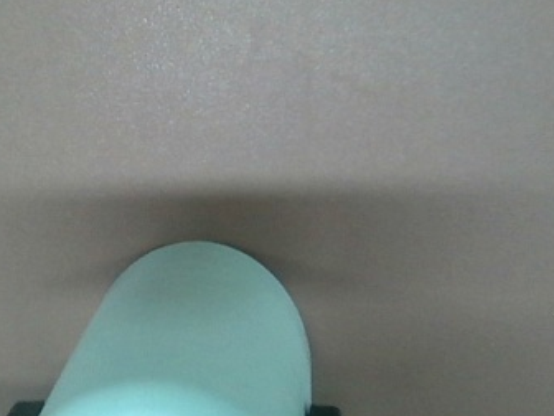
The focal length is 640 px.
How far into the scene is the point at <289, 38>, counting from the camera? about 0.185 m
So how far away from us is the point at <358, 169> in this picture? about 0.190 m
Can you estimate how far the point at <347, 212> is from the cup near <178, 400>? about 0.093 m
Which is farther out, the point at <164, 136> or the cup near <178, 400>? the point at <164, 136>
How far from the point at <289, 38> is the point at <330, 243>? about 0.061 m
